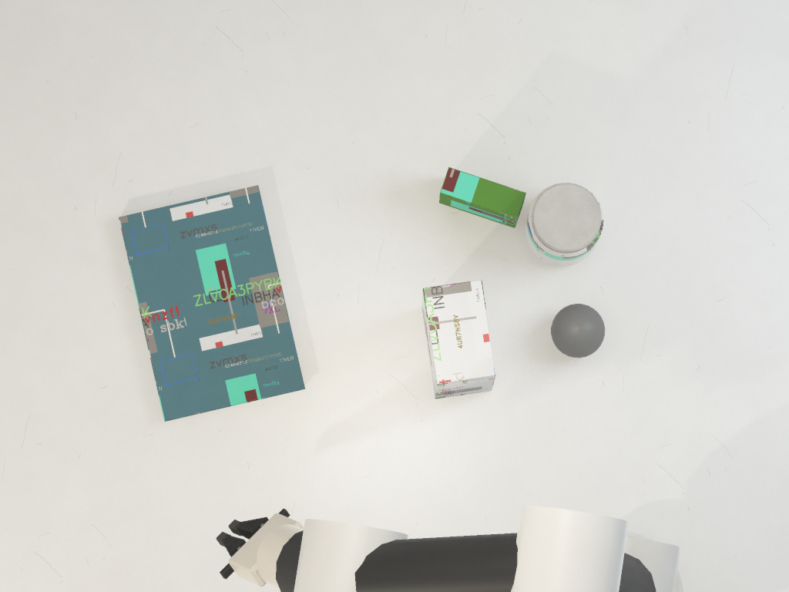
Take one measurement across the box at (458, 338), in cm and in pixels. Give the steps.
True size ≈ 6.3 cm
Endpoints: (427, 343), (489, 334)
Size in pixels = √((489 − 427)² + (343 − 334)²) = 63 px
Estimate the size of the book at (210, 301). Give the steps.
True size ≈ 22.2 cm
Endpoints: (187, 201), (234, 404)
Size in pixels = √((234 − 187)² + (404 − 201)²) = 208 px
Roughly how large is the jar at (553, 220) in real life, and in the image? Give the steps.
True size ≈ 7.7 cm
Endpoints: (528, 212), (599, 236)
Size in pixels = √((599 − 528)² + (236 − 212)²) = 75 px
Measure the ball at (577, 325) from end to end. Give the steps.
True size ≈ 5.5 cm
Endpoints: (577, 304), (577, 357)
Size in pixels = 357 − 304 = 53 px
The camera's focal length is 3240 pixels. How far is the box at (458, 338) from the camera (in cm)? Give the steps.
Distance = focal length × true size / size in pixels = 3240 × 6.3 / 63 = 324.0 cm
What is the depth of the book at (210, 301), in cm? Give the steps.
Distance = focal length × true size / size in pixels = 3240 × 22.2 / 208 = 345.8 cm
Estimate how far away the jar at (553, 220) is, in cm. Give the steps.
Distance = focal length × true size / size in pixels = 3240 × 7.7 / 75 = 332.6 cm
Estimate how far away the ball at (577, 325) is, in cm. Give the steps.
Distance = focal length × true size / size in pixels = 3240 × 5.5 / 53 = 336.2 cm
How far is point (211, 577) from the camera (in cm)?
338.8
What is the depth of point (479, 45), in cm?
345.6
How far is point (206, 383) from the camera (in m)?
3.400
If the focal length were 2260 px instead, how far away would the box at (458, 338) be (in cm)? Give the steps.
Distance = focal length × true size / size in pixels = 2260 × 6.3 / 63 = 226.0 cm
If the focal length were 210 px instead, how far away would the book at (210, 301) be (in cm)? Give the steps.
Distance = focal length × true size / size in pixels = 210 × 22.2 / 208 = 22.4 cm
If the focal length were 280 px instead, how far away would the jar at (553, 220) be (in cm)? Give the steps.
Distance = focal length × true size / size in pixels = 280 × 7.7 / 75 = 28.7 cm
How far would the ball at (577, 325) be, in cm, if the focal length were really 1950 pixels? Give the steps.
Distance = focal length × true size / size in pixels = 1950 × 5.5 / 53 = 202.4 cm
